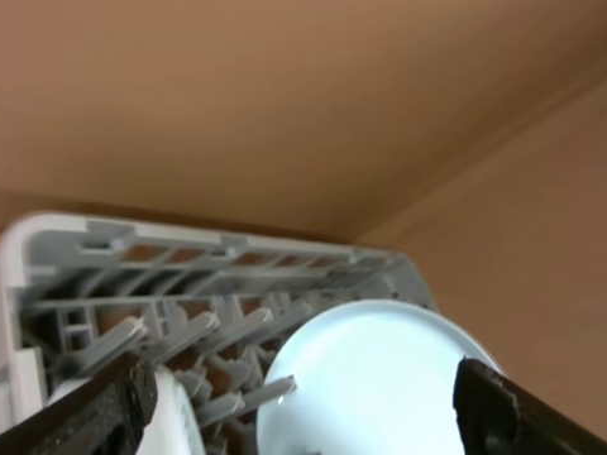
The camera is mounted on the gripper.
(1) What is the current distance between the fingertips and the plate located at 372,355 (cm)?
Solution: 23.3 cm.
